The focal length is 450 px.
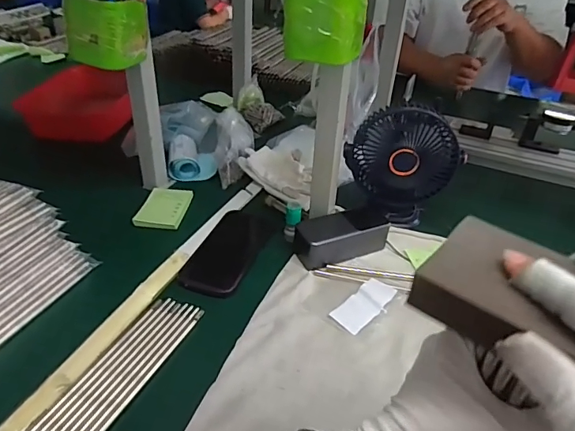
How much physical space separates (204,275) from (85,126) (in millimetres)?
615

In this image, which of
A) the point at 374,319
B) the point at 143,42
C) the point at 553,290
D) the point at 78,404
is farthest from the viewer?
the point at 143,42

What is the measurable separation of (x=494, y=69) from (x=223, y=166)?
3.179ft

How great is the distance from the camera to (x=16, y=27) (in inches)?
62.94

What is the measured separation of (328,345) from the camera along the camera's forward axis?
0.518 m

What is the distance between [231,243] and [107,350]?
222 millimetres

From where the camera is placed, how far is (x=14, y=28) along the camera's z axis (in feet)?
5.204

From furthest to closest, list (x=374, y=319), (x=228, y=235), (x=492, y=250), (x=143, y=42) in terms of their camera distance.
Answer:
(x=228, y=235) > (x=143, y=42) > (x=374, y=319) > (x=492, y=250)

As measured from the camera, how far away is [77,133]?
3.325ft

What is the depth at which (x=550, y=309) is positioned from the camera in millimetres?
208

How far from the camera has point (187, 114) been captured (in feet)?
2.765

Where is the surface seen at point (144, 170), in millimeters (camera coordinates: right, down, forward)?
(-244, -77, 767)

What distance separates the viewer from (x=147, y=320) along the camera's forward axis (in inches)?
21.29

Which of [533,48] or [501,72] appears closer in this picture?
[533,48]

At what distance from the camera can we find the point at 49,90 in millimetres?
957

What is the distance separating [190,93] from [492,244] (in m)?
1.119

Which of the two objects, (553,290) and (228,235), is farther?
(228,235)

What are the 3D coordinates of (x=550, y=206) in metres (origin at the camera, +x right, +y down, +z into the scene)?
(0.566, -0.019, 0.979)

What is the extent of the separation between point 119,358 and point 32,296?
0.468ft

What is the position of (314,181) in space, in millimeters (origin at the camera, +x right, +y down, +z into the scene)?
(38, -48, 628)

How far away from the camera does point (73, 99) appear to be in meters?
0.989

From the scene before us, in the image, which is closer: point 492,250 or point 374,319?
point 492,250

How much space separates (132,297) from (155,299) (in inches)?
1.21
